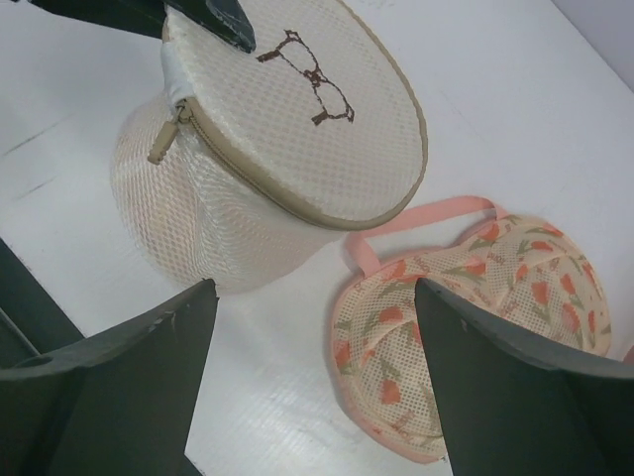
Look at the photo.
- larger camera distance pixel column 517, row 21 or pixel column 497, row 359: Pixel column 517, row 21
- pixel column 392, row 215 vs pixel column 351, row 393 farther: Pixel column 351, row 393
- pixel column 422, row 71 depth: 45 cm
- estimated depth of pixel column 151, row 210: 24 cm
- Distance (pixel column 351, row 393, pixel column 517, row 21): 52 cm
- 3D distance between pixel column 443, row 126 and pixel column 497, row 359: 41 cm
